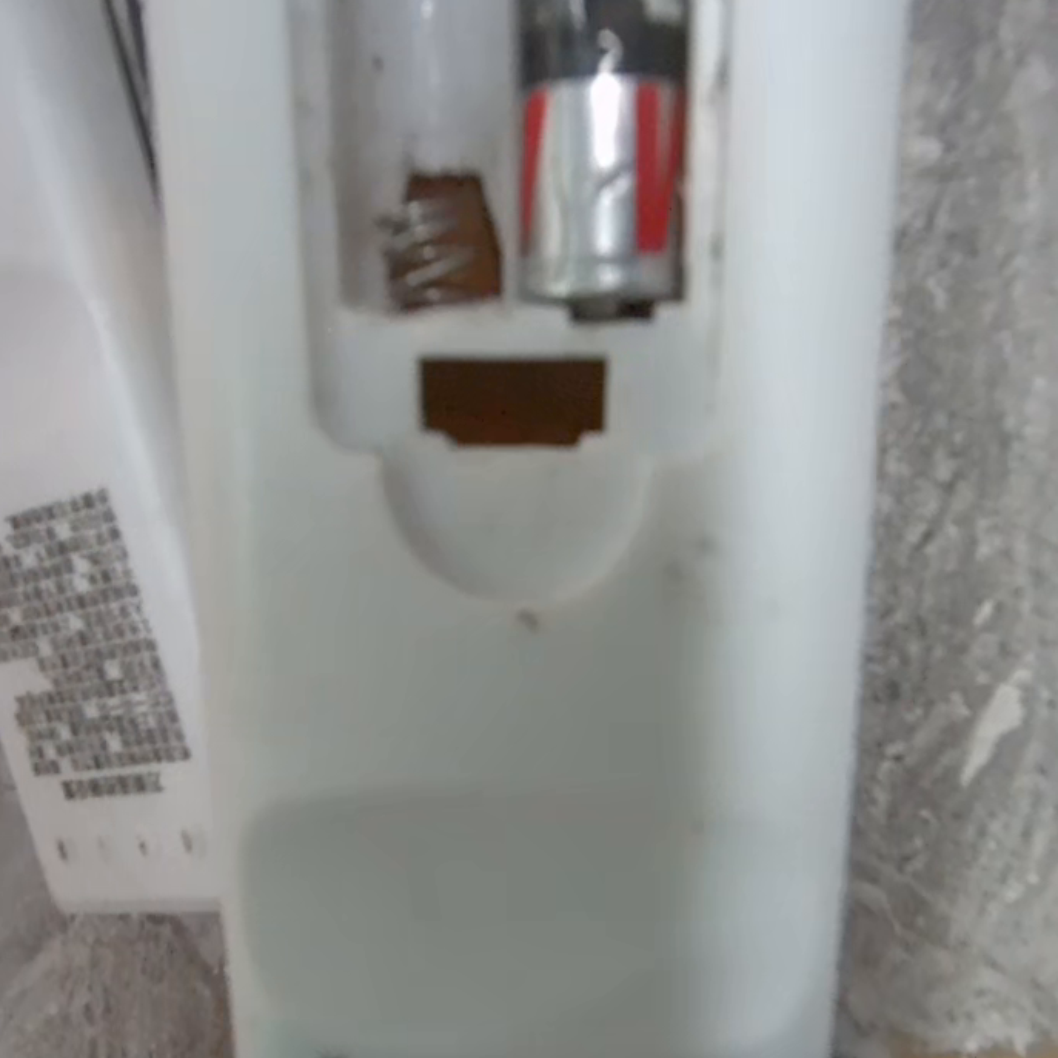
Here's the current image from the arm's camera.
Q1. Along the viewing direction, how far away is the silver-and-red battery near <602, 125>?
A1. The distance from the camera to the silver-and-red battery near <602, 125> is 6.5 cm.

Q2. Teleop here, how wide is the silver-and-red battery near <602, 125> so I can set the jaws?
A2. The silver-and-red battery near <602, 125> measures 1.0 cm across.

